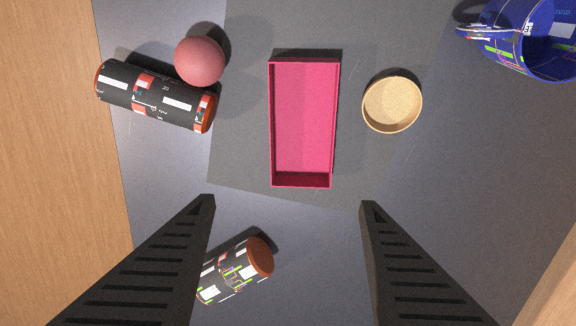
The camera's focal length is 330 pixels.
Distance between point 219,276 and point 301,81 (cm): 31.0
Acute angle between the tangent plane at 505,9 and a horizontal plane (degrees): 88
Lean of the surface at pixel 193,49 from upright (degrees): 54
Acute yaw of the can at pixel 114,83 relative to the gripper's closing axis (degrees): 17
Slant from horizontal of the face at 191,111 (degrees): 16
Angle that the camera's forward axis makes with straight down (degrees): 28
